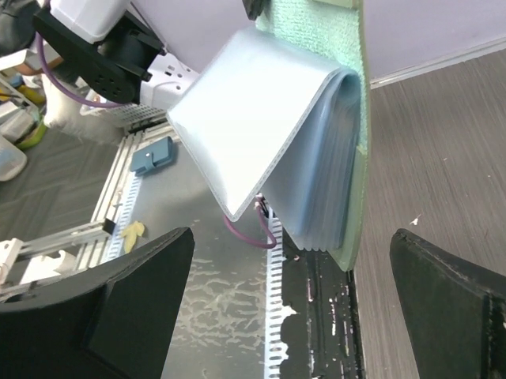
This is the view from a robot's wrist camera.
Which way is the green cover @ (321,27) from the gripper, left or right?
right

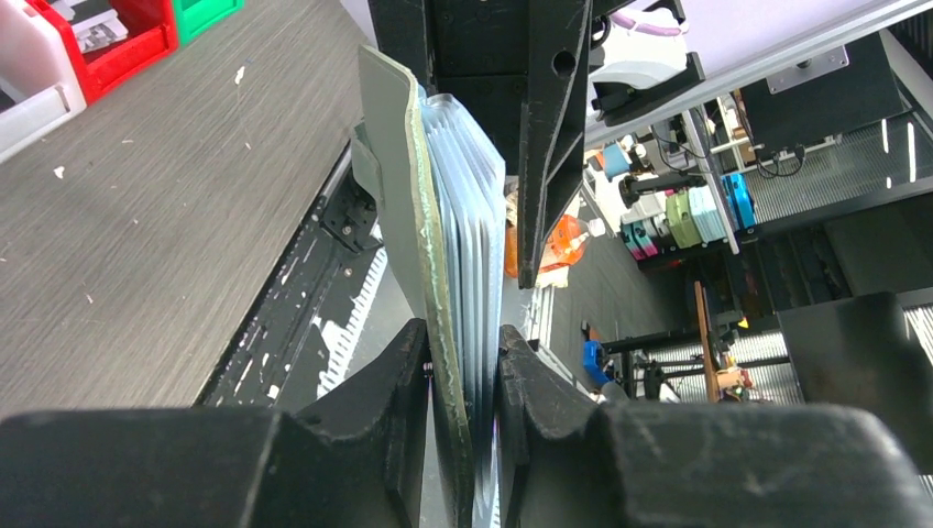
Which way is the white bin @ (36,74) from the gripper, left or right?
left

